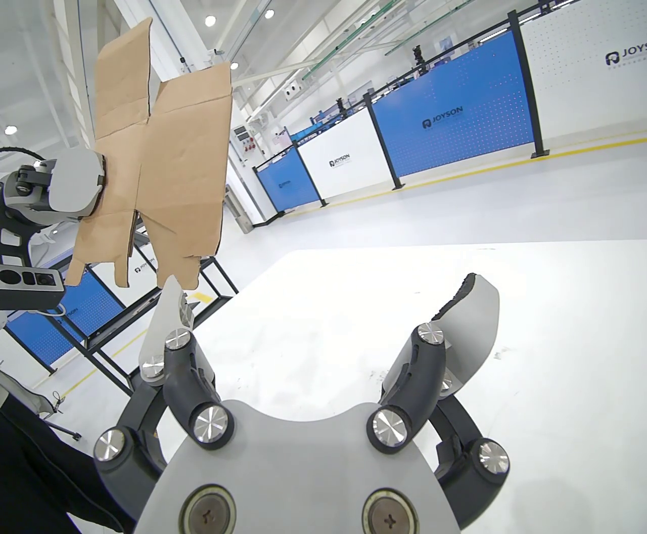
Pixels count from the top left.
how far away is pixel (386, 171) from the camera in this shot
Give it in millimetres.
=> 3080
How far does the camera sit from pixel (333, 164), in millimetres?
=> 3436
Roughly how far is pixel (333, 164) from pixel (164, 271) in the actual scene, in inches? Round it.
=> 140
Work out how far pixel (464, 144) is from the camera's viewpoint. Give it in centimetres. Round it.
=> 242
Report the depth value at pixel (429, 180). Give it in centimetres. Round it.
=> 289
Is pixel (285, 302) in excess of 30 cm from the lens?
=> Yes
